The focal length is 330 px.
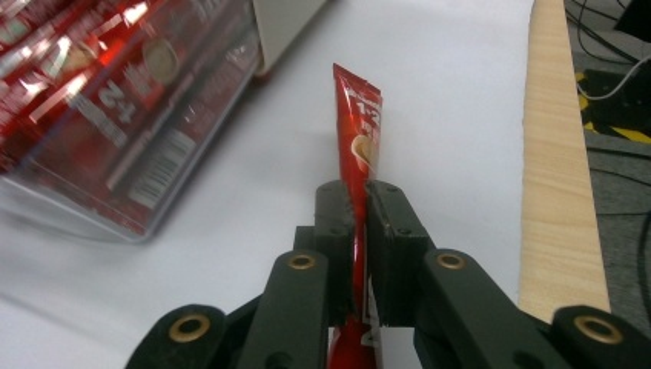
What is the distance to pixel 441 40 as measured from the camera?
0.23 meters

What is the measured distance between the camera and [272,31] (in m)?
0.17

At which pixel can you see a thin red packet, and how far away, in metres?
(361, 146), 0.132 metres

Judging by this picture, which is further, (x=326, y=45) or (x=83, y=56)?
(x=326, y=45)

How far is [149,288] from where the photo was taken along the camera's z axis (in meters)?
0.13

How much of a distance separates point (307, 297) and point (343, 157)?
7.7 centimetres

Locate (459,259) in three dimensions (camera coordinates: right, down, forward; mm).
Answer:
(29, 16, 72)

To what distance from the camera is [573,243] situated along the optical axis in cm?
15.4

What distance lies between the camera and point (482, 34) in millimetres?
228

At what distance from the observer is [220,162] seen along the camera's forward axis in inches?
6.53

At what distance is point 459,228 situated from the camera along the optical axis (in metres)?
0.14

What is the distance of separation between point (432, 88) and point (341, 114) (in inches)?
3.11

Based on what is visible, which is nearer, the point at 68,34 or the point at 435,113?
the point at 68,34

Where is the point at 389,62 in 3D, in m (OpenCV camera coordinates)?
(0.042, -0.079, 0.212)

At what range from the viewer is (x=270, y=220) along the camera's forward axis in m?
0.14

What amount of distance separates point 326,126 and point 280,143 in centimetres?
2.6

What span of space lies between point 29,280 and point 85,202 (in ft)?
0.19

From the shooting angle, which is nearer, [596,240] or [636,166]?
[596,240]
